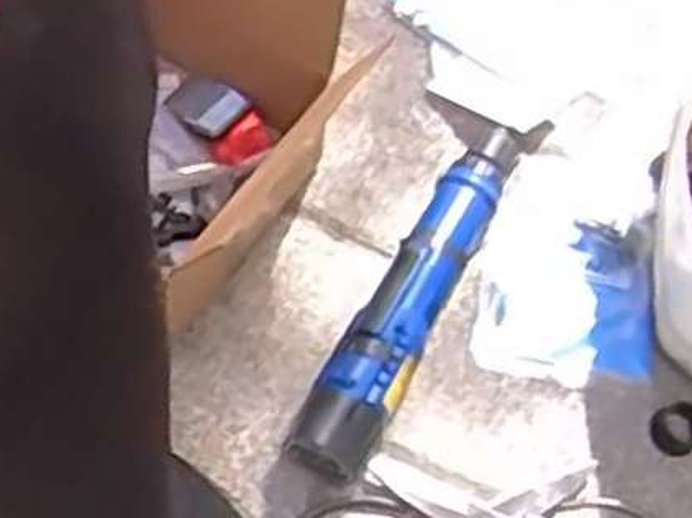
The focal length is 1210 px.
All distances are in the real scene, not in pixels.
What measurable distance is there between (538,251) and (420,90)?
153mm

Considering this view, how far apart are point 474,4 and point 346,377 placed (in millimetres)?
330

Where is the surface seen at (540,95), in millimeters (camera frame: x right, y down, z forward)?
(135, -114, 840)

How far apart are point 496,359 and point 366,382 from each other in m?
0.105

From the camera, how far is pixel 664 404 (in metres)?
0.739

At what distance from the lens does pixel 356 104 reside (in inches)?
33.31

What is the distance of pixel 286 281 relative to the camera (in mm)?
789

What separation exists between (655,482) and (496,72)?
31.0 centimetres

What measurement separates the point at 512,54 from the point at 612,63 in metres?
0.073

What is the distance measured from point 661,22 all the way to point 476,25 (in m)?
0.146

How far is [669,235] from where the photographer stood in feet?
2.366

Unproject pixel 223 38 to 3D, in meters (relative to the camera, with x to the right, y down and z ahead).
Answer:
(-0.076, -0.138, 0.767)

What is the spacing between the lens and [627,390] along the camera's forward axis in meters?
0.747

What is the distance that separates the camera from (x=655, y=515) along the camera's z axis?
2.334 ft

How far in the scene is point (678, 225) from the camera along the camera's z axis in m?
0.717

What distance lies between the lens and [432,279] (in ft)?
2.435

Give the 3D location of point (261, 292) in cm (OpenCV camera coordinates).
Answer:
(-5.5, 2.2, 78.7)

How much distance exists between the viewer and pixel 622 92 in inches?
33.66

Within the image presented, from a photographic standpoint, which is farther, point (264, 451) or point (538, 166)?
point (538, 166)

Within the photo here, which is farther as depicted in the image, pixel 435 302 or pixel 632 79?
pixel 632 79

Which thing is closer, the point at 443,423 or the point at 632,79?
the point at 443,423
